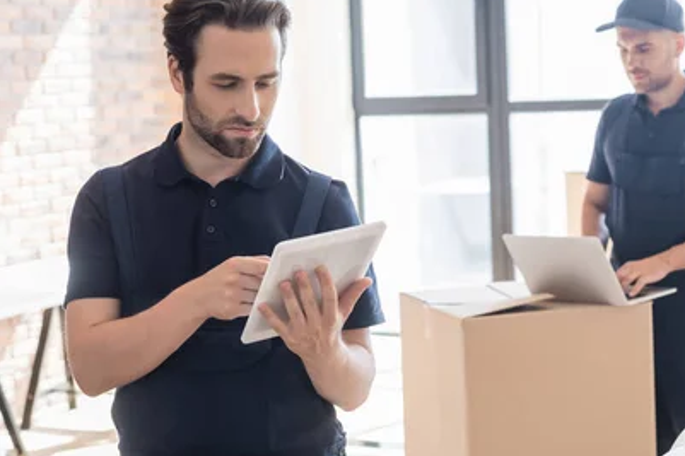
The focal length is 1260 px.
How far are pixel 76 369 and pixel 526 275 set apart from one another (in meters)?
1.57

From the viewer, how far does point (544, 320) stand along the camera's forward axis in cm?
270

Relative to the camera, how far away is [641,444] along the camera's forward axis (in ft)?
9.08

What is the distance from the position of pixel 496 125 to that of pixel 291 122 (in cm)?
101

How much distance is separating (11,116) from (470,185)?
2.28 metres

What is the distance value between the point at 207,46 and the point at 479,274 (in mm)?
4923

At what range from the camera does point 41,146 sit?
522 cm

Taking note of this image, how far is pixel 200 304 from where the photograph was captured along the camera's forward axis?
1.34 m

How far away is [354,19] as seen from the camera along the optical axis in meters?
6.34

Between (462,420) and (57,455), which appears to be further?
(57,455)

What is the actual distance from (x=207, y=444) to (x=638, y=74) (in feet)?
6.14

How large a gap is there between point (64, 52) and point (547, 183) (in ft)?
7.68

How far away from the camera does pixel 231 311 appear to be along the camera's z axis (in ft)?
4.43

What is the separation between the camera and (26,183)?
5155 millimetres

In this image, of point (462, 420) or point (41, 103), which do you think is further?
point (41, 103)

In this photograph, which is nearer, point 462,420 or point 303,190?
point 303,190

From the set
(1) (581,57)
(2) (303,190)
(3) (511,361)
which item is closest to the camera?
(2) (303,190)

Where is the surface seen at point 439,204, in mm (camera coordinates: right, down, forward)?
(490, -120, 6302)

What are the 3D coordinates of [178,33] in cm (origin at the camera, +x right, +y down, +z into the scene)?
(-19, -22, 145)

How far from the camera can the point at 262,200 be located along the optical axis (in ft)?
4.82

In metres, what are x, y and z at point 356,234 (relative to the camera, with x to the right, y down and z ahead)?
(0.02, 0.01, 1.39)

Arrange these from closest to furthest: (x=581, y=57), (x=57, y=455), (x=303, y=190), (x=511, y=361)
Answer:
1. (x=303, y=190)
2. (x=511, y=361)
3. (x=57, y=455)
4. (x=581, y=57)

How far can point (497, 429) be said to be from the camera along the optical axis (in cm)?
272
